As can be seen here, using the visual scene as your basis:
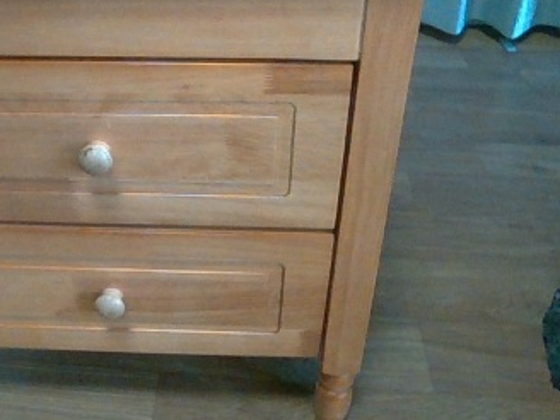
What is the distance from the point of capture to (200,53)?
455 millimetres

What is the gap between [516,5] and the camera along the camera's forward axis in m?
1.486

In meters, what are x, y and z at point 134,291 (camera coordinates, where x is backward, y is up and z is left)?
(-0.584, -0.070, 0.127)

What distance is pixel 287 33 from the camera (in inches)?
17.69

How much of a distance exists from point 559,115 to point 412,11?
0.927 m

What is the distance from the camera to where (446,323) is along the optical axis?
0.840m

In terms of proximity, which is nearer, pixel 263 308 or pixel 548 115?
pixel 263 308

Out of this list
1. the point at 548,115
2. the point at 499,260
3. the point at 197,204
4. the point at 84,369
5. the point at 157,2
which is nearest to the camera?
the point at 157,2

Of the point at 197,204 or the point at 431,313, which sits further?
the point at 431,313

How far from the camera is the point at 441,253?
3.101ft

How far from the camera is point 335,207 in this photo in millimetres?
541

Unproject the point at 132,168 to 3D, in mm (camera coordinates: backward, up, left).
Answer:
(-510, 32, 113)

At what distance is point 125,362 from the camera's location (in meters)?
0.755

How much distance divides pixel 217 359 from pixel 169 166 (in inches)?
12.86

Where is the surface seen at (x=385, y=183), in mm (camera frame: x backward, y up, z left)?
(-527, 21, -78)

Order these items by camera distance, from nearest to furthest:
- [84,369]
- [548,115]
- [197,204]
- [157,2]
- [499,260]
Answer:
[157,2] → [197,204] → [84,369] → [499,260] → [548,115]

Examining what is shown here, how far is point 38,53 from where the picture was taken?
44.8 centimetres

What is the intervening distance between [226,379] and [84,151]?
356 millimetres

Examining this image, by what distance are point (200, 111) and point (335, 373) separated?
0.989ft

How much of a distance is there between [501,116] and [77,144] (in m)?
0.946

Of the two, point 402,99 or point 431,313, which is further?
point 431,313

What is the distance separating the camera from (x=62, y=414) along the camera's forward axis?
69.6 cm

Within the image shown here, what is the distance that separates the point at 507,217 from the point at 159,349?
1.950 ft
